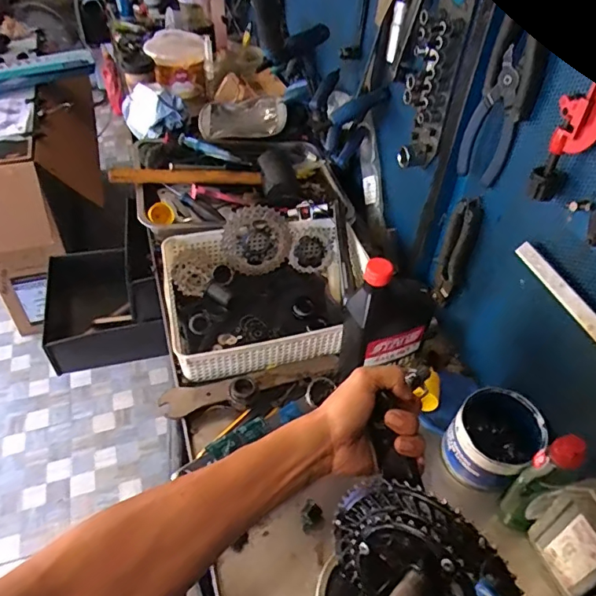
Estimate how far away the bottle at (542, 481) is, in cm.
55.9
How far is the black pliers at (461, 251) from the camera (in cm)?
71.0
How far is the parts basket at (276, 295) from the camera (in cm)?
79.3
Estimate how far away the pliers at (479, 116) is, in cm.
57.9
